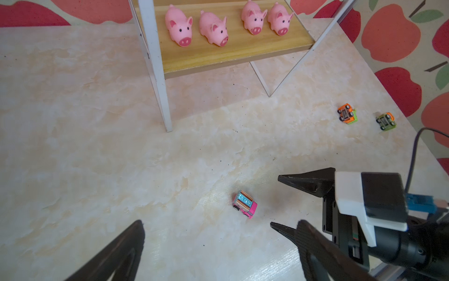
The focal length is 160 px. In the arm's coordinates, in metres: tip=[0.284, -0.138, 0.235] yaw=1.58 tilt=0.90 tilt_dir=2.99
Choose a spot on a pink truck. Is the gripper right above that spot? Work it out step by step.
Pink truck: pixel (244, 204)
Spot straight below the gripper: (198, 216)
Gap right in the image: about 0.084 m
Gap up in the image: about 0.019 m
Image right, in the arm's axes = (cos(yaw), sin(yaw)) = (cos(1.58), sin(1.58)) = (-0.009, 1.000)
Image up, in the arm's axes = (-sin(yaw), cos(yaw)) = (-1.000, -0.009)
Move = gap right * image right + gap up * image up = 0.084 * (-0.009, 1.000) + 0.019 * (-1.000, -0.009) = (-0.020, 0.084) m
Target = tip + move = (0.284, -0.138) + (-0.020, 0.084) = (0.264, -0.054) m
Distance to move = sqrt((-0.020)^2 + 0.084^2) = 0.086 m
Lined up (within 0.02 m)? 0.086 >= 0.02, so no
